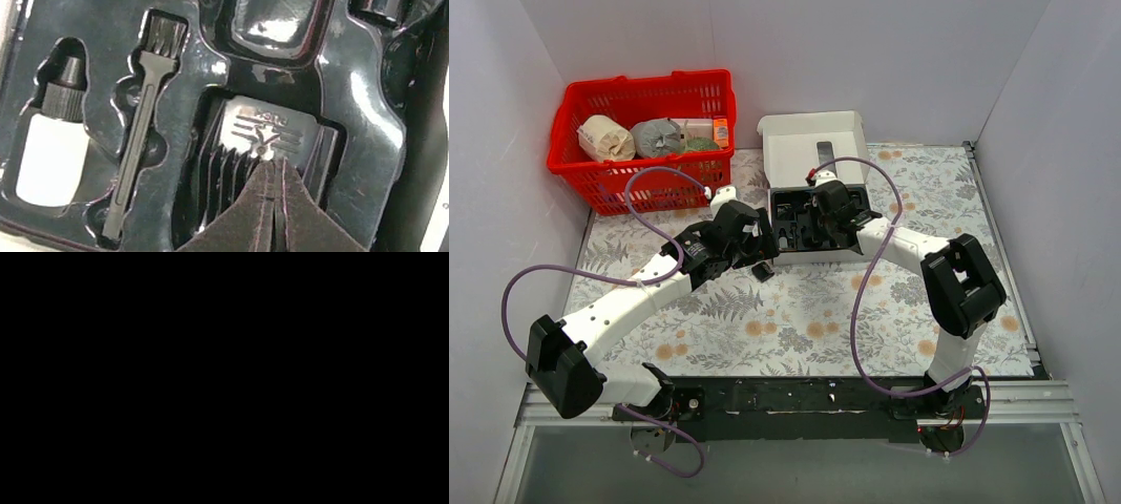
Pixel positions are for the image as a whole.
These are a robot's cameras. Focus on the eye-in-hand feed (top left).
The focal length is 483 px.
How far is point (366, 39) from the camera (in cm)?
16.1
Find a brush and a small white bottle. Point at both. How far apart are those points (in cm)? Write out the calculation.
Brush: pixel (140, 131), depth ≈ 16.8 cm
Small white bottle: pixel (49, 156), depth ≈ 16.9 cm
Offset across the image ≈ 3.4 cm
Depth offset = 16.9 - 16.8 = 0.1 cm
Straight-line distance = sqrt(offset across the image^2 + depth offset^2) = sqrt(3.4^2 + 0.1^2) = 3.4 cm
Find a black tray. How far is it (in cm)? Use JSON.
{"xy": [16, 24], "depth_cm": 16.5}
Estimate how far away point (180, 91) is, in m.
0.165
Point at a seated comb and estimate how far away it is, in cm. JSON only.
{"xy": [262, 149], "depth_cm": 16.8}
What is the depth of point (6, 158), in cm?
16.9
